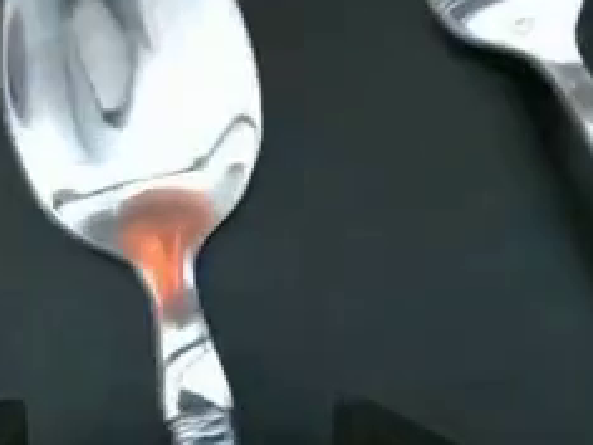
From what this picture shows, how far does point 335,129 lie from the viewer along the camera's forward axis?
151 mm

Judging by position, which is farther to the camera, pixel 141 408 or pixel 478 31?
pixel 478 31

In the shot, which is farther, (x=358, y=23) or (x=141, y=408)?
(x=358, y=23)

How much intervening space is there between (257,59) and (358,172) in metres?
0.028

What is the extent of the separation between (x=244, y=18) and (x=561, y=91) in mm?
56

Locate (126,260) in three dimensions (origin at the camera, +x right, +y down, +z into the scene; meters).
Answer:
(-0.029, 0.006, 0.140)

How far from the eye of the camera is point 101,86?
0.146m

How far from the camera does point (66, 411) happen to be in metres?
0.133

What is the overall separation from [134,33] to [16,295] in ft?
0.170

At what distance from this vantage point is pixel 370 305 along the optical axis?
143 mm

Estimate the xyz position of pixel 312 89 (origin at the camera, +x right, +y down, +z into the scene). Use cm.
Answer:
(0.2, -2.4, 15.3)

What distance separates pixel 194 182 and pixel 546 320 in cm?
6.2

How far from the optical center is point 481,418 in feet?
0.454

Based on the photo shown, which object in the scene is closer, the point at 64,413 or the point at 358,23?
the point at 64,413

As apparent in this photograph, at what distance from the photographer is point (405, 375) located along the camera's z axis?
0.458ft

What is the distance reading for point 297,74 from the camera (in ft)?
0.505

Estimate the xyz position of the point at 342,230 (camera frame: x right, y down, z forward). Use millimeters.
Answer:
(7, 2, 146)

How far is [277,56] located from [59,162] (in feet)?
0.145

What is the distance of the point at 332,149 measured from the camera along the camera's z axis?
0.150 metres

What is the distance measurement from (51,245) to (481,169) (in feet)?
0.247

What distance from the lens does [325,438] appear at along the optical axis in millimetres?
136
